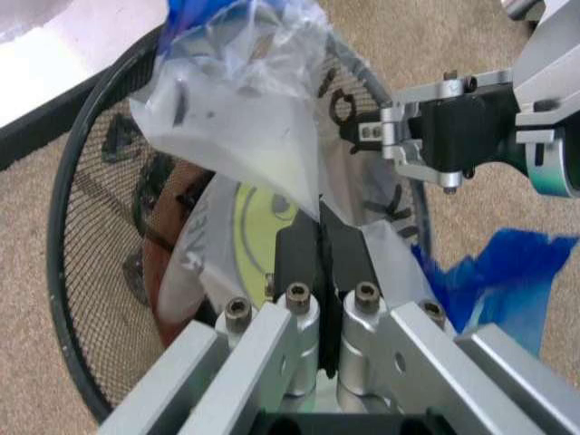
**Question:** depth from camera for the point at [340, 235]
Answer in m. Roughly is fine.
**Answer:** 0.12 meters.

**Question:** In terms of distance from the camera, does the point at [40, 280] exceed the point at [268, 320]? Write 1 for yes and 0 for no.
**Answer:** 1

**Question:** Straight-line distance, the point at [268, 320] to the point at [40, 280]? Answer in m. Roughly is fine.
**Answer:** 0.48 meters.

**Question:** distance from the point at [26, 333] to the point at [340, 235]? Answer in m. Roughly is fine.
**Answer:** 0.48 meters.

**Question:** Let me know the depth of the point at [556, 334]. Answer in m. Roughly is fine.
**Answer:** 0.43 meters.

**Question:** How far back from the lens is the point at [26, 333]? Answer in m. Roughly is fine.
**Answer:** 0.39 meters.

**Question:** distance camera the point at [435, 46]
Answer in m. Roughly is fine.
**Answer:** 0.52 meters.

